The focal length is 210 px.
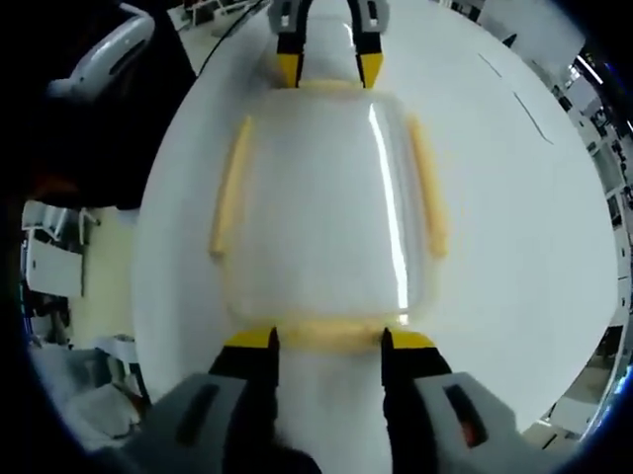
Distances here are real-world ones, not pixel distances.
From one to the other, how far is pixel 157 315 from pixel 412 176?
0.792 ft

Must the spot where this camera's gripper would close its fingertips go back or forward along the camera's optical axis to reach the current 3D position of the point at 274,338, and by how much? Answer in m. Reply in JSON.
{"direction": "back", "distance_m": 0.029}

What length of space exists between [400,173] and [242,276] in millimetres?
139

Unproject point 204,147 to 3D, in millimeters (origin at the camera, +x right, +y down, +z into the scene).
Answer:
(-118, -89, 160)

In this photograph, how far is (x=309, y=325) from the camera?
12.5cm

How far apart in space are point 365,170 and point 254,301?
0.123 m

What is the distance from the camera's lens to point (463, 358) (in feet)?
0.382

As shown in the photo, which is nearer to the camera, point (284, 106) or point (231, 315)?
point (231, 315)

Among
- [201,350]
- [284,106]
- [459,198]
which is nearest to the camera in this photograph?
[201,350]

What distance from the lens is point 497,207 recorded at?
0.145 m

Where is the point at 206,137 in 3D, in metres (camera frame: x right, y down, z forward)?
(-0.121, -0.102, 0.163)

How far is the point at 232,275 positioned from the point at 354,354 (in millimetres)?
98

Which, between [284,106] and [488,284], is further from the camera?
[284,106]

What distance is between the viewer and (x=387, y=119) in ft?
0.535

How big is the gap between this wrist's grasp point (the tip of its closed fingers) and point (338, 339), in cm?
1.0

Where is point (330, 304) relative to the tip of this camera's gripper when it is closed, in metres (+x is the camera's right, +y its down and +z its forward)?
(-0.009, -0.014, 0.000)

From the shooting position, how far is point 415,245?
13.6cm

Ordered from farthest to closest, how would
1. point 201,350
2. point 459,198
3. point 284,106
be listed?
point 284,106 > point 459,198 > point 201,350

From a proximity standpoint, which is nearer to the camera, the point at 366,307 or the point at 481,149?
the point at 366,307

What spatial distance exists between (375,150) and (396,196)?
0.043 metres

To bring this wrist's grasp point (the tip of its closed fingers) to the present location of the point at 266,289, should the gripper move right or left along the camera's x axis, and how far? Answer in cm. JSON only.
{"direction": "left", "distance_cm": 5.1}

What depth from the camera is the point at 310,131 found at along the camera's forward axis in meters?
0.159

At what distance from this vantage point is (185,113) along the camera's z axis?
0.580 feet

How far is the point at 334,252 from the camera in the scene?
13.6cm

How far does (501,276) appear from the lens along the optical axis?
0.130m

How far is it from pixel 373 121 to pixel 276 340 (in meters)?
0.185

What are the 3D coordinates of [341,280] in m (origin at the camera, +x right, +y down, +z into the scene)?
(0.009, 0.026, 0.132)
